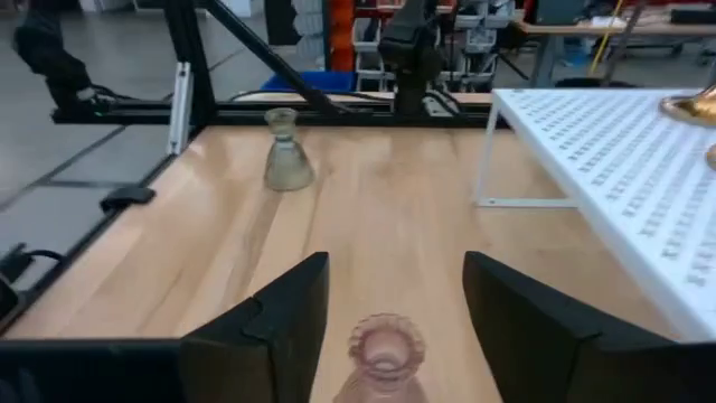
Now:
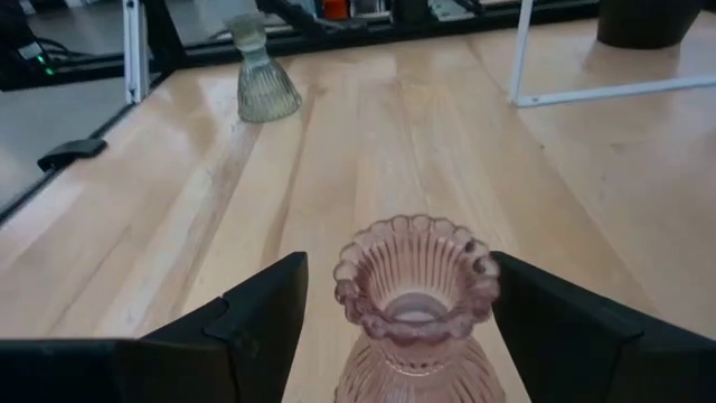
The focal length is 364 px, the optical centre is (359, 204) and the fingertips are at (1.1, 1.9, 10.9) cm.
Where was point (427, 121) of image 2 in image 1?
[410, 210]
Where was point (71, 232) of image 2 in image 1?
[136, 271]
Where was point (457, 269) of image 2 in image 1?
[407, 344]
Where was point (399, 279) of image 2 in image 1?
[379, 345]
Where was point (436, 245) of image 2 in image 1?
[398, 331]
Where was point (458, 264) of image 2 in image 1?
[407, 342]
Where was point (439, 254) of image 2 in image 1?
[399, 335]
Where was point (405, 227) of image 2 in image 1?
[385, 320]
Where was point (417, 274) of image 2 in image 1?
[388, 344]
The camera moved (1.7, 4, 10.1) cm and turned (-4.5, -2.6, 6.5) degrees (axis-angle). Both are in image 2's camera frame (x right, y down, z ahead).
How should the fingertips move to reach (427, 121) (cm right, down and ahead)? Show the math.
Match in image 1: (410, 210)
Lens distortion: small
With the camera's turn undone = (410, 210) rotated by (4.5, 2.6, -6.5) degrees = (426, 175)
Parallax in y = 175 - 121 = 54 px
Pixels from centre = 175 - 204 = -29 px
Depth = (focal length · move down - pixels from centre · move ahead) / parallax = (364 · 4 - (-29) · 10.1) / 54 = (1456 - (-292.9)) / 54 = 1748.9 / 54 = 32.4 cm
Right of the camera = (x - centre x) · depth / focal length = (427 - 359) · 32.4 / 364 = 6.1 cm
Down from the camera = (y - centre y) · depth / focal length = (121 - 204) · 32.4 / 364 = -7.4 cm
Offset = (right, down, depth) - fingertips = (6.1, -7.4, 32.4) - (1.1, 1.9, 10.9) = (5.0, -9.3, 21.5) cm
Between the fingers? no
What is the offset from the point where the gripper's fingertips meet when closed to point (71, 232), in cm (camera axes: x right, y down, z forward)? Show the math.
Match in image 1: (136, 271)
Lens distortion: small
With the camera's turn undone = (136, 271) rotated by (4.5, 2.6, -6.5) degrees = (168, 263)
Parallax in x = 168 - 71 = 97 px
Pixels from centre = 168 - 359 = -191 px
Depth = (focal length · move right - pixels from centre · move ahead) / parallax = (364 · 1.7 - (-191) · 10.1) / 97 = (618.8 - (-1929.1)) / 97 = 2547.9 / 97 = 26.3 cm
Right of the camera ≈ -21.1 cm
Down from the camera ≈ 2.1 cm
Offset = (right, down, depth) - fingertips = (-21.1, 2.1, 26.3) - (1.1, 1.9, 10.9) = (-22.2, 0.2, 15.4) cm
Between the fingers? no
